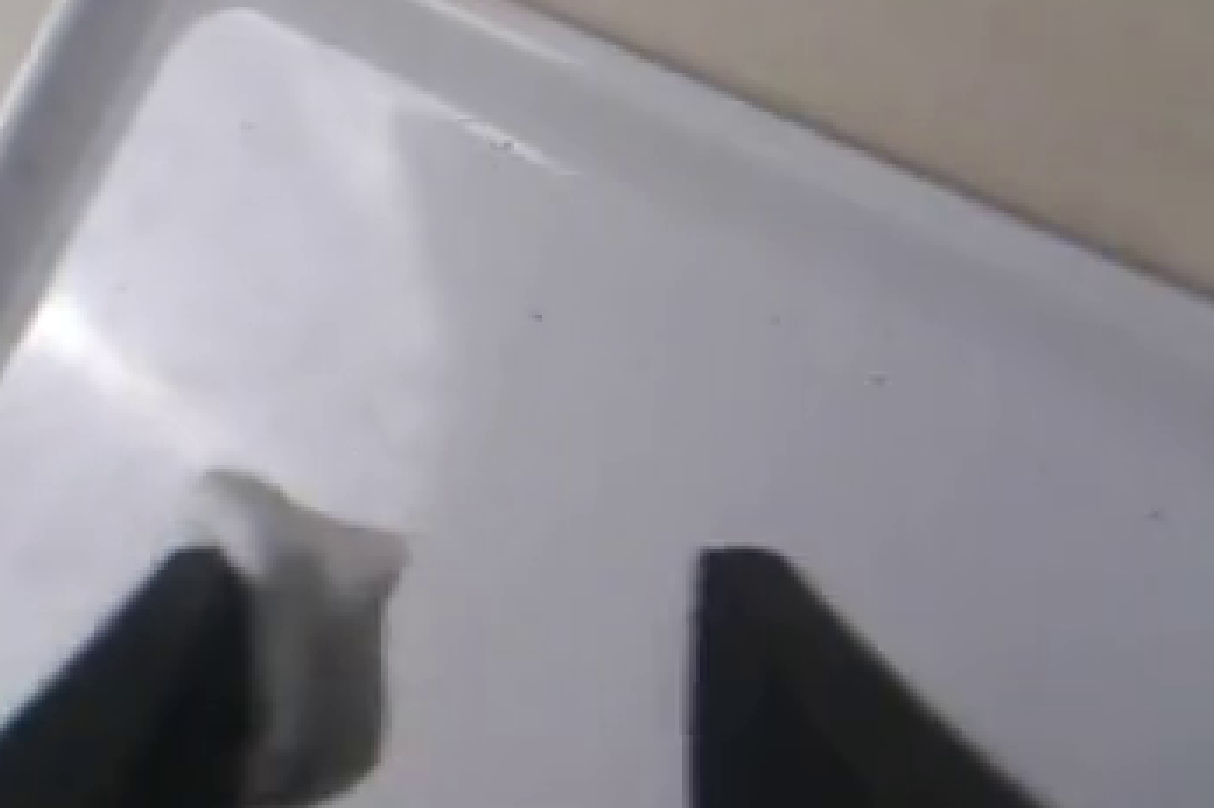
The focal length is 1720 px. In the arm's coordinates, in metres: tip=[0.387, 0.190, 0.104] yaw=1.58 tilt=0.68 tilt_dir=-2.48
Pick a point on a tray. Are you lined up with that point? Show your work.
Tray: pixel (942, 501)
Where the gripper would land if lowered vertically: (856, 601)
Offset right in the picture: about 0.011 m
Offset up in the picture: about 0.013 m
Picture right, in the arm's axes = (cos(yaw), sin(yaw)) = (cos(1.58), sin(1.58)) = (-0.009, 1.000)
Picture up, in the arm's axes = (-sin(yaw), cos(yaw)) = (-1.000, -0.009)
Move = offset right * picture right + offset up * picture up = 0.011 * (-0.009, 1.000) + 0.013 * (-1.000, -0.009) = (-0.013, 0.011) m
New position = tip + move = (0.387, 0.190) + (-0.013, 0.011) = (0.374, 0.201) m
Length of the move = sqrt((-0.013)^2 + 0.011^2) = 0.017 m
Lined up (within 0.02 m)? 0.017 < 0.02, so yes
